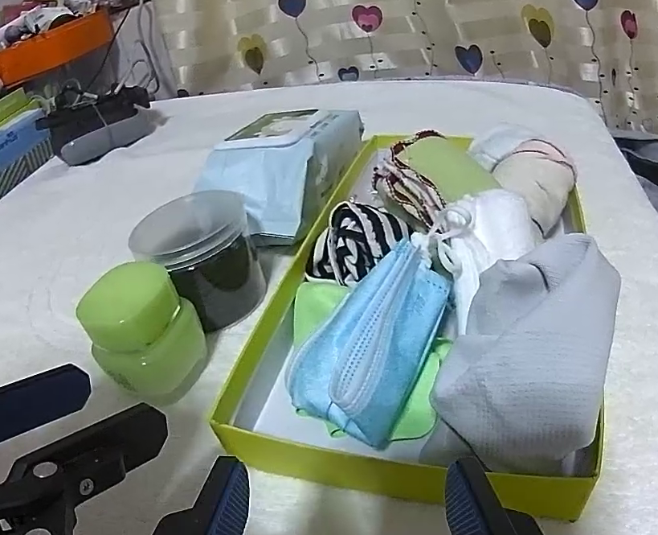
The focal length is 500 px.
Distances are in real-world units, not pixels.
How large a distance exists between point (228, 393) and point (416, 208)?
0.423ft

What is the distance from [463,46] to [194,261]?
63.2cm

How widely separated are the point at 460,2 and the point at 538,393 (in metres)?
0.709

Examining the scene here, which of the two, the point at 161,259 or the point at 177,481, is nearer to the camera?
the point at 177,481

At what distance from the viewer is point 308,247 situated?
282 millimetres

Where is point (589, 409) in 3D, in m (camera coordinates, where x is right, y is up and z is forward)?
(0.084, -0.043, 0.139)

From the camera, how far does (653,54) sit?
662 mm

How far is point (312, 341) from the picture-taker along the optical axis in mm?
210

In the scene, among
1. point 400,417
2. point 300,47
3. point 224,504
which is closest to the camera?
point 224,504

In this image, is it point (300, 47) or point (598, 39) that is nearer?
point (598, 39)

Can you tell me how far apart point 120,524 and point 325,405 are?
0.110 m

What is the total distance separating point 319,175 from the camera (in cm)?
32.6

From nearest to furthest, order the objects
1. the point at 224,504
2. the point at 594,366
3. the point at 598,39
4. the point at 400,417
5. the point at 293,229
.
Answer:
the point at 224,504
the point at 594,366
the point at 400,417
the point at 293,229
the point at 598,39

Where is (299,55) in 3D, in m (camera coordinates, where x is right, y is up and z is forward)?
(-0.051, 0.360, 0.786)

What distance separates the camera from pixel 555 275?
0.153 m

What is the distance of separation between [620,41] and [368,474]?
809 mm

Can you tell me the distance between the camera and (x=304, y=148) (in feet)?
1.050

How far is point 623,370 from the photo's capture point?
0.686 ft

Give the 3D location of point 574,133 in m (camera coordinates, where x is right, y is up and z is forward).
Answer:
(0.244, 0.144, 0.446)

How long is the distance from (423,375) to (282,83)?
2.379 ft

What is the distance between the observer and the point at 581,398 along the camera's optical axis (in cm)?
13.9

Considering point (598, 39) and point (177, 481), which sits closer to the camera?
point (177, 481)

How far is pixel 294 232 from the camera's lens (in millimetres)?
298
